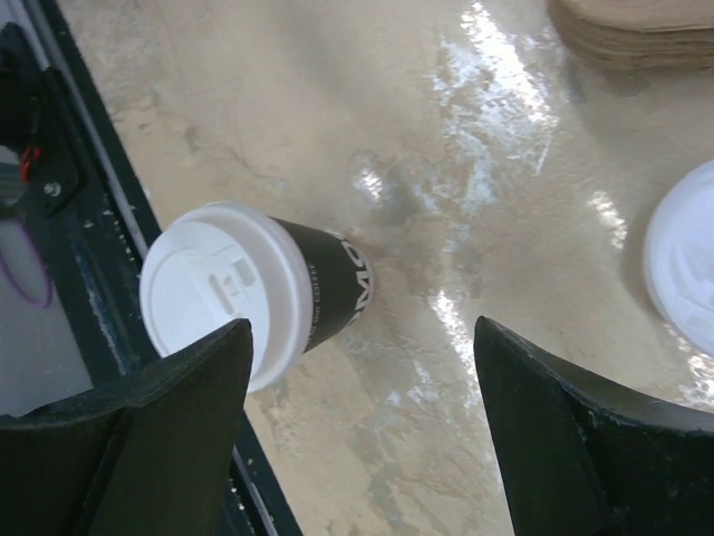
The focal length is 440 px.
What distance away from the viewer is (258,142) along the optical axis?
329mm

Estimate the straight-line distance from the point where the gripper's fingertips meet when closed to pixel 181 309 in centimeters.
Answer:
9.7

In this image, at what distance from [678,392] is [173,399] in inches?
9.63

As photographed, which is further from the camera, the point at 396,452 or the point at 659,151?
the point at 396,452

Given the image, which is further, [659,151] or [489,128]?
[489,128]

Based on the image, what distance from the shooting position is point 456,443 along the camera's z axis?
0.275 meters

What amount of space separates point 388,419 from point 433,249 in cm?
11.8

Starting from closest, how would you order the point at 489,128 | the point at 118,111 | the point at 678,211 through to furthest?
the point at 678,211
the point at 489,128
the point at 118,111

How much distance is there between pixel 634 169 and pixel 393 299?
15.5 cm

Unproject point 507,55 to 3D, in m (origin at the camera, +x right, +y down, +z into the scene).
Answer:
(0.082, -0.127, 0.251)

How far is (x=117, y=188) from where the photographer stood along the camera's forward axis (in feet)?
1.313

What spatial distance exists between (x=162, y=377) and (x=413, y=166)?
220 millimetres

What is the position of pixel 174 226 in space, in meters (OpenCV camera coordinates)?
(-0.085, -0.022, 0.194)

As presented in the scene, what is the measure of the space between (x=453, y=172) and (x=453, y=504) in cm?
20.9

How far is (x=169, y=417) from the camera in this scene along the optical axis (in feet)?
0.282

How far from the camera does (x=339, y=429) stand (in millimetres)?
311

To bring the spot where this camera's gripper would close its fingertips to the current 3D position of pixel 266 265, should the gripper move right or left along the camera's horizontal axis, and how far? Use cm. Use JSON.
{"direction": "left", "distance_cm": 4.0}

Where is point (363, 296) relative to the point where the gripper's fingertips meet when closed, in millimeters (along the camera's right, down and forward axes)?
(0, -5, 121)

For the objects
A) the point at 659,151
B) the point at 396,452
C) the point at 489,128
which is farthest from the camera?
the point at 396,452

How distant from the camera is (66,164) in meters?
0.409

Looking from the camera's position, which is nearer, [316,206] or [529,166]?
[529,166]

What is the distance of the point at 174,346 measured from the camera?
20.4 cm

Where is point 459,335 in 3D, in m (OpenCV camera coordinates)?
(0.058, 0.038, 0.271)

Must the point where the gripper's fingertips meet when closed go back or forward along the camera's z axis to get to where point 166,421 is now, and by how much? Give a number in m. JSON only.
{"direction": "back", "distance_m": 0.064}

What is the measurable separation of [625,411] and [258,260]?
142 millimetres

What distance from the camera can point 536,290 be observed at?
25.1cm

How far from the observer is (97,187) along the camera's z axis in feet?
1.325
